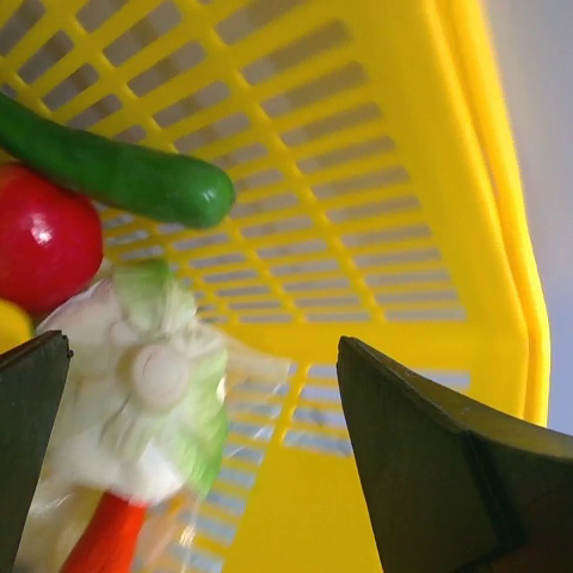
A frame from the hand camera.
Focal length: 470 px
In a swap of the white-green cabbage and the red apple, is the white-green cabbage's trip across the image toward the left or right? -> Left
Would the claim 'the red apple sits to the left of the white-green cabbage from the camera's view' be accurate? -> Yes
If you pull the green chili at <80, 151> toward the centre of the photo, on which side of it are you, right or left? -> Right
